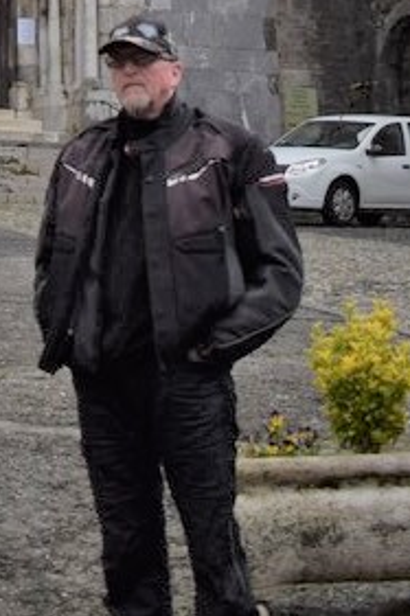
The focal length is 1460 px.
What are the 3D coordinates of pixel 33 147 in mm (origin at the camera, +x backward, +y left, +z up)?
(-19439, 2297, 2144)

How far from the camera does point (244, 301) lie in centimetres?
341

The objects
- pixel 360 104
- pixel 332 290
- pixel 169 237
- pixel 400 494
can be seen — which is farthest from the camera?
pixel 360 104

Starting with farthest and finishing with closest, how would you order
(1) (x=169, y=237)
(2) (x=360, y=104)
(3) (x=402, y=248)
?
(2) (x=360, y=104) > (3) (x=402, y=248) > (1) (x=169, y=237)

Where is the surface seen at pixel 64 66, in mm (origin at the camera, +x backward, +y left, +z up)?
(-20212, 1964, 3376)

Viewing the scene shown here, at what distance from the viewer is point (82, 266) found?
3.53m

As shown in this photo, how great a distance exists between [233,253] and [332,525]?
3.56ft

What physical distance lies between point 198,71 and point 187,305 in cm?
1659

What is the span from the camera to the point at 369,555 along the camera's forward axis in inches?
167

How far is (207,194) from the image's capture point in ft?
11.2

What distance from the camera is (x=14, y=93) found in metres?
20.6

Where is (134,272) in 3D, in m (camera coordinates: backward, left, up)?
(-3.46, 0.17, 0.08)

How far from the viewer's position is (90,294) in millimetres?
3478

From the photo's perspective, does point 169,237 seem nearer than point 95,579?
Yes

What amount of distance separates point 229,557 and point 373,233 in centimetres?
1317

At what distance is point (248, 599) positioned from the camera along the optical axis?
3461 millimetres

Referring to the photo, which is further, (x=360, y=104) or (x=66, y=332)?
(x=360, y=104)

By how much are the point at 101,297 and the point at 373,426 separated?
142cm

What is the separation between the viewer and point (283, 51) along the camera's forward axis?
2212 cm

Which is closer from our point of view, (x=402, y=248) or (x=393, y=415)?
(x=393, y=415)

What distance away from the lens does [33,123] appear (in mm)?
20239

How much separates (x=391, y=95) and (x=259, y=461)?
1830 cm

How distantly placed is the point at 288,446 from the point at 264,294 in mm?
1277
